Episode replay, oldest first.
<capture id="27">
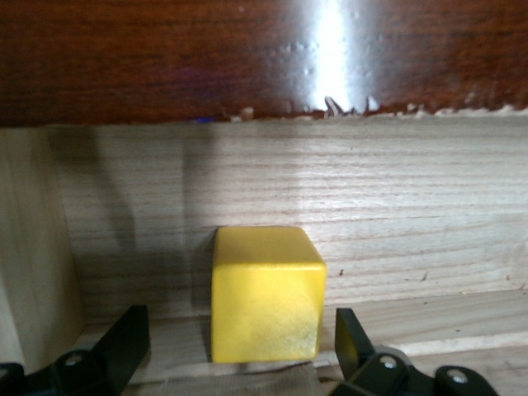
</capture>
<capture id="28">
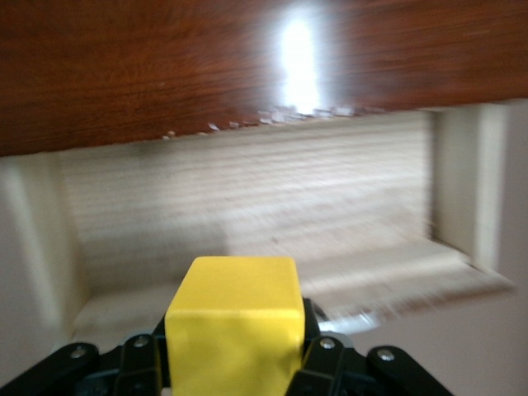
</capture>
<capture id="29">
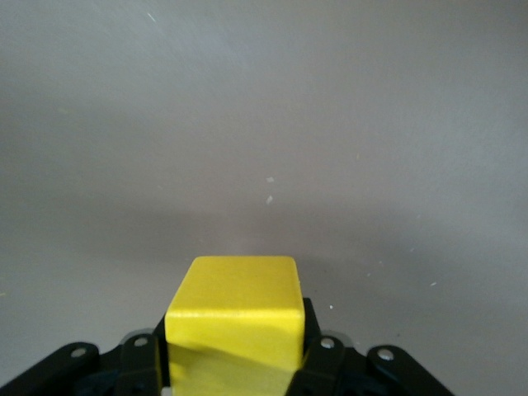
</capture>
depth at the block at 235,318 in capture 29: 0.116 m
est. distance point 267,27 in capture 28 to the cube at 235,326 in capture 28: 0.138 m
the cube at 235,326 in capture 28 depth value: 0.115 m
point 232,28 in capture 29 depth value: 0.221 m
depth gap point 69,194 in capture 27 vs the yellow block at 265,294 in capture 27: 0.028 m
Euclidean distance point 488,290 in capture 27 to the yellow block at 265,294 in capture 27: 0.164 m
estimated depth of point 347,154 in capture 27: 0.173 m
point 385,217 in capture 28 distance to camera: 0.279 m
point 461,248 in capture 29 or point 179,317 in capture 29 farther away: point 461,248 in capture 29
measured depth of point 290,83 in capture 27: 0.080 m
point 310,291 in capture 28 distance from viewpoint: 0.233 m
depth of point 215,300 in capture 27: 0.132 m
